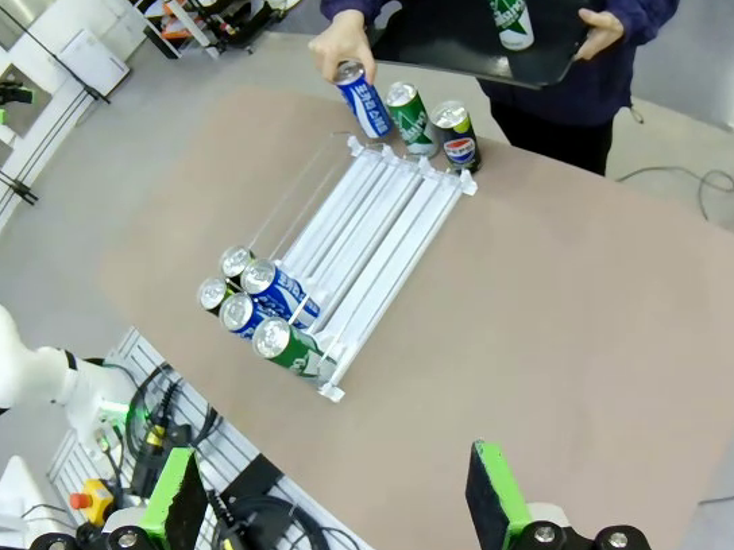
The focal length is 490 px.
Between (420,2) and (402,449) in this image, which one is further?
(420,2)

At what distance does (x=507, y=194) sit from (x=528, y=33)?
23.8 centimetres

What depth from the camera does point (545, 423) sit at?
21.30 inches

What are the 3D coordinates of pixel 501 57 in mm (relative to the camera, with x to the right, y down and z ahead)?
(188, -304, 622)

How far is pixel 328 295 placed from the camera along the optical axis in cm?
73.0

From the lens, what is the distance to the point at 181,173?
3.429 ft

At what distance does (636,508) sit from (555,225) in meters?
0.385

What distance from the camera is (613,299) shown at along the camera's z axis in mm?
572

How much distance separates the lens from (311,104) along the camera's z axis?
96.6 centimetres

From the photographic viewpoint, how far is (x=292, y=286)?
65.5cm

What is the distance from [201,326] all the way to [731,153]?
6.151 ft

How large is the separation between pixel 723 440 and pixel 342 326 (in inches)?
21.06

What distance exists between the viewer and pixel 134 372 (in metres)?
1.026

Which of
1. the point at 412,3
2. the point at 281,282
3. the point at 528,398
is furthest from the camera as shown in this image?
the point at 412,3

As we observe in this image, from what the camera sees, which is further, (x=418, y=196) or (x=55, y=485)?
(x=55, y=485)

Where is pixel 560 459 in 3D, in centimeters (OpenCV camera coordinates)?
(22.8, 21.1, 51.5)

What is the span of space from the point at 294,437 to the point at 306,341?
15.6cm

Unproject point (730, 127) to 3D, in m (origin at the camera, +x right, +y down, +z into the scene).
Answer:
(1.435, -0.604, 1.495)

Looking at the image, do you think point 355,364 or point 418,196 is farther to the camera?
point 418,196

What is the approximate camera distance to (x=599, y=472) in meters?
0.491

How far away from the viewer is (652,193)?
4.981 ft

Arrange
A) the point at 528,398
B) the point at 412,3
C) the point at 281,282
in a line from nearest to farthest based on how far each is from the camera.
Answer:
the point at 528,398 → the point at 281,282 → the point at 412,3

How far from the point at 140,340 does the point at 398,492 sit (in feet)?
2.508
